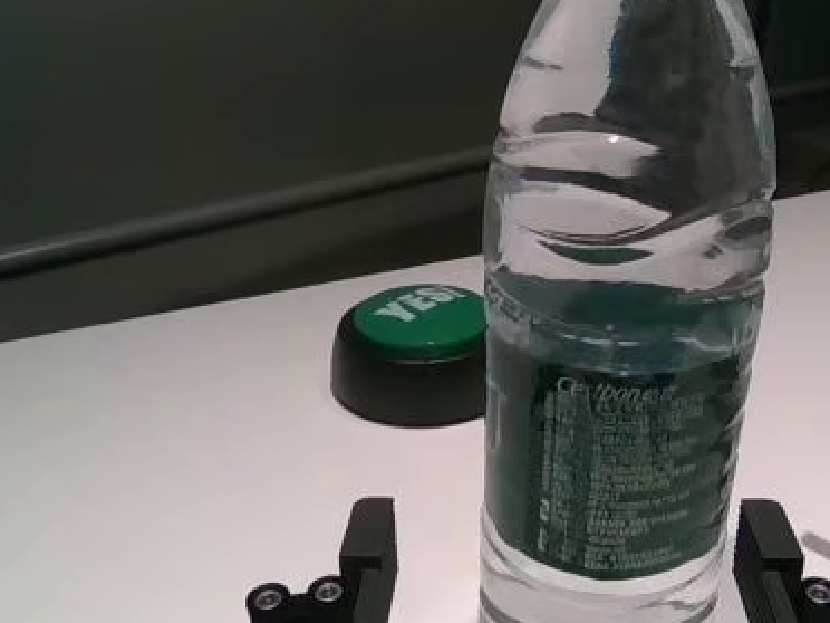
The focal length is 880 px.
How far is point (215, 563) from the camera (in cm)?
30.4
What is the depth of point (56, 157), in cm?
82.1
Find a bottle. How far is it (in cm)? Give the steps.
Position in the image: (623, 311)
Edges: (482, 238), (770, 245)
Size in the image = √((770 − 482)² + (245 − 238)²) = 288 px
Physical size ≈ 6.2 cm
Depth = focal length × physical size ÷ size in the image = 880 × 6.2 ÷ 288 = 18.9 cm
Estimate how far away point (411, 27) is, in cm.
97.7
